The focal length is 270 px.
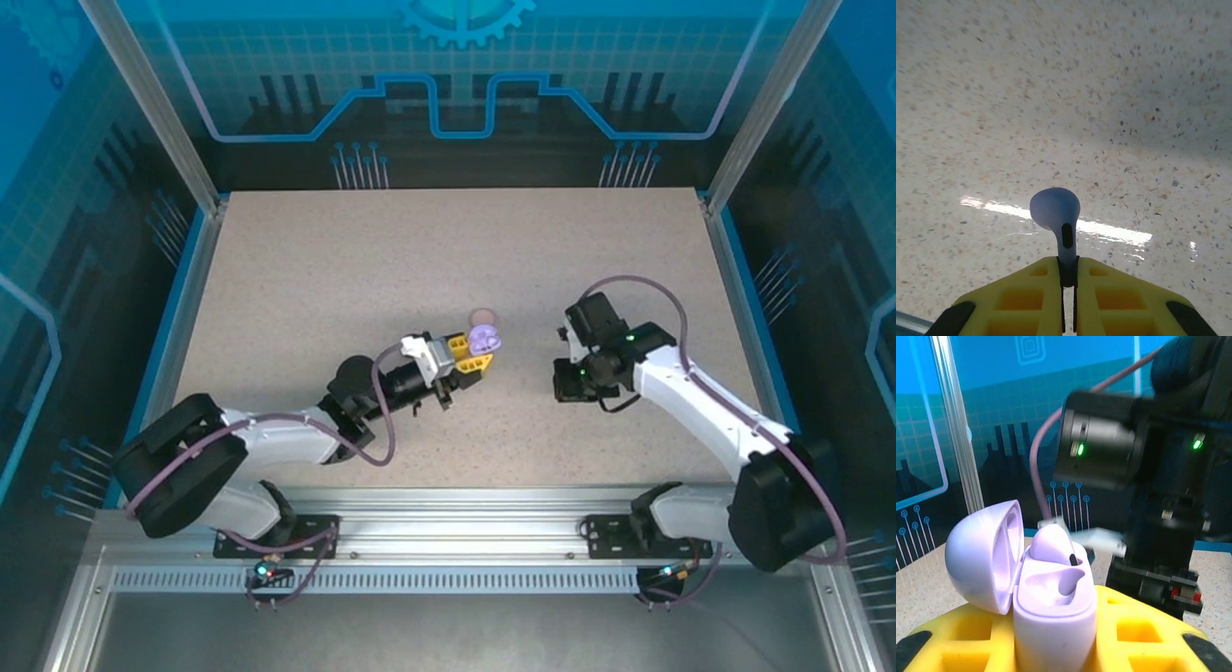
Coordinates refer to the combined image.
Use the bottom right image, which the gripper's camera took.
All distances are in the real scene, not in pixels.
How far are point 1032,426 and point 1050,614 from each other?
27.38 inches

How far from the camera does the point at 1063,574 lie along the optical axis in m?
0.072

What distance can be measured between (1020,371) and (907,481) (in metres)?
0.392

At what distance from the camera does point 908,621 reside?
0.454 m

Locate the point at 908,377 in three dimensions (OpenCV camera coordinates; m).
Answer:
(-0.384, -0.313, 0.648)

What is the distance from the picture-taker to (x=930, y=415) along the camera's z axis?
2.328 ft

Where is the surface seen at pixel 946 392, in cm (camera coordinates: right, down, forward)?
(-32.7, -31.1, 73.9)

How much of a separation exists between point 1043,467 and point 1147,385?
320 mm

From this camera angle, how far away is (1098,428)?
0.193 m

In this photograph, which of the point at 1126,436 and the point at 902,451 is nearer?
the point at 1126,436

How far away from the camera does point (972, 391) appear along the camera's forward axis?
740 mm

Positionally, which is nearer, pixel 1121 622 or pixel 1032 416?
pixel 1121 622

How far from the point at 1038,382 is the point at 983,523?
674 mm

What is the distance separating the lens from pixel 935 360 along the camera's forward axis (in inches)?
27.97

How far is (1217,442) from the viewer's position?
7.91 inches

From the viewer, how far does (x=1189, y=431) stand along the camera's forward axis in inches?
7.70

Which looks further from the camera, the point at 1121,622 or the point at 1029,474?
the point at 1029,474
